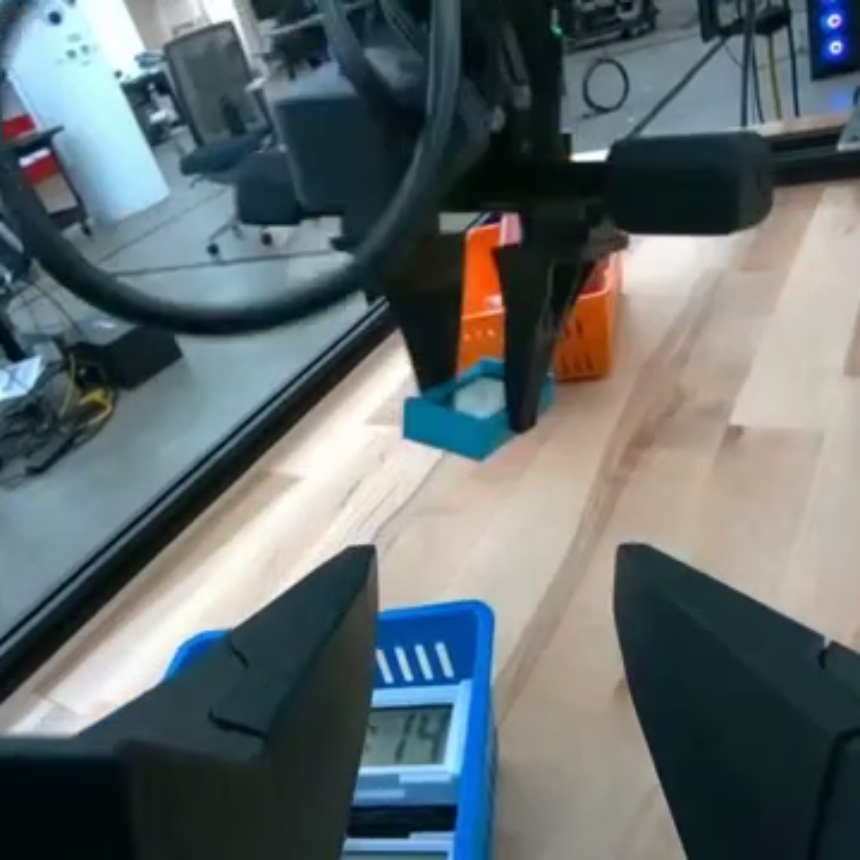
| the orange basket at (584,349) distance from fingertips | 34cm. |
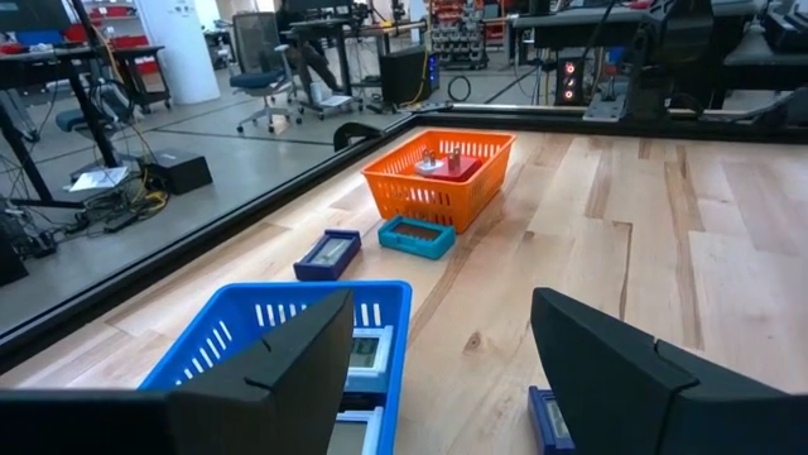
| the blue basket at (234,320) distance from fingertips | 17cm. |
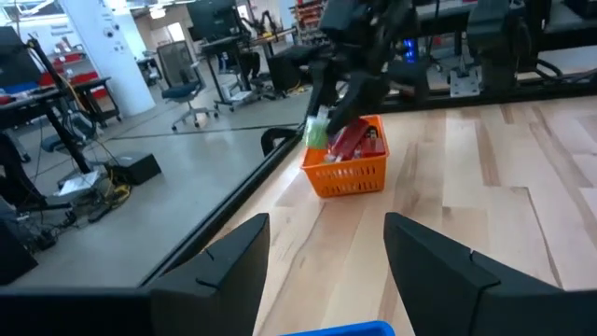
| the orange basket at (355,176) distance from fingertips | 29cm. |
